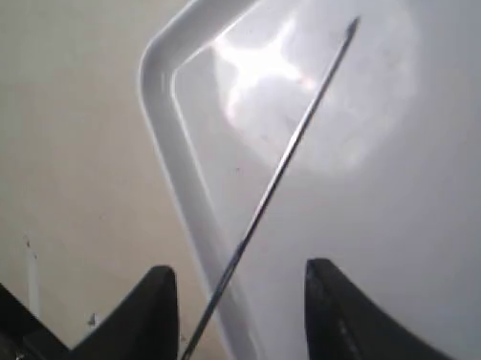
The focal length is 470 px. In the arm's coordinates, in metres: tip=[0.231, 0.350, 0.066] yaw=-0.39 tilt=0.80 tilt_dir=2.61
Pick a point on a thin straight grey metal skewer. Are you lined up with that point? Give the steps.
Thin straight grey metal skewer: pixel (350, 31)
Spot straight below the gripper: (387, 231)
Gap right in the picture ≈ -0.024 m
Gap up in the picture ≈ 0.070 m
Picture right, in the arm's axes = (cos(yaw), sin(yaw)) = (cos(-0.39), sin(-0.39)) = (0.925, -0.380)
Picture up, in the arm's axes = (-sin(yaw), cos(yaw)) = (0.380, 0.925)
Move = gap right × picture right + gap up × picture up = -0.024 × (0.925, -0.380) + 0.070 × (0.380, 0.925) = (0.004, 0.074) m
New position = tip + move = (0.231, 0.350) + (0.004, 0.074) = (0.235, 0.424) m
Distance to move = √(0.004² + 0.074²) = 0.074 m
Lined up (within 0.02 m)? 0.074 ≥ 0.02, so no
